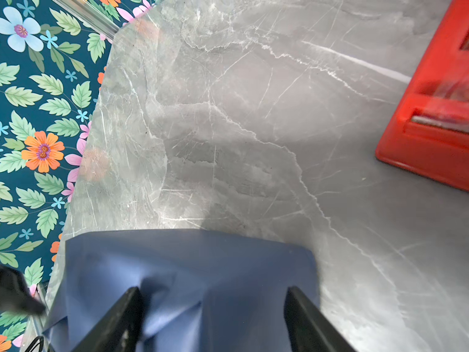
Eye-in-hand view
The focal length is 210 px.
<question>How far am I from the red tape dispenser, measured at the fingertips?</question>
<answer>12.7 cm</answer>
